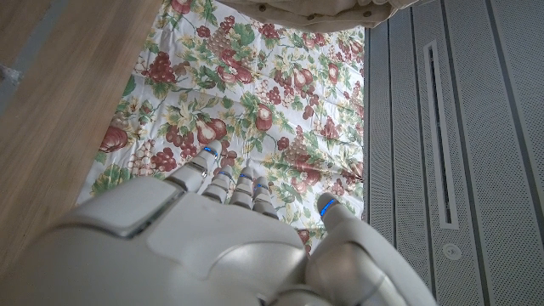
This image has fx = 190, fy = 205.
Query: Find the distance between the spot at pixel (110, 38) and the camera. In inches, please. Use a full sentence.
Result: In this image, the depth of the spot at pixel (110, 38) is roughly 13.9 inches.
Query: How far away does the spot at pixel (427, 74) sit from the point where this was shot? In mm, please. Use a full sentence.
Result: The camera is separated from the spot at pixel (427, 74) by 1273 millimetres.
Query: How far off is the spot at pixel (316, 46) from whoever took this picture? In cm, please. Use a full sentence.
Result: The depth of the spot at pixel (316, 46) is 79.7 centimetres.
